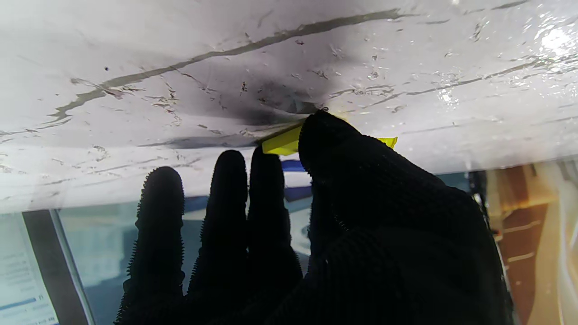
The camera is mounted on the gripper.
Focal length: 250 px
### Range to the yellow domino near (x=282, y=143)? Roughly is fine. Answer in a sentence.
That's 104 millimetres.

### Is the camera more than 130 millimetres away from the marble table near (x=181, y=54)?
No

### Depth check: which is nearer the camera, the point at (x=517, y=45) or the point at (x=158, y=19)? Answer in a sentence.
The point at (x=158, y=19) sits closer.

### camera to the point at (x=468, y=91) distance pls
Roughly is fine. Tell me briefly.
88 millimetres from the camera.

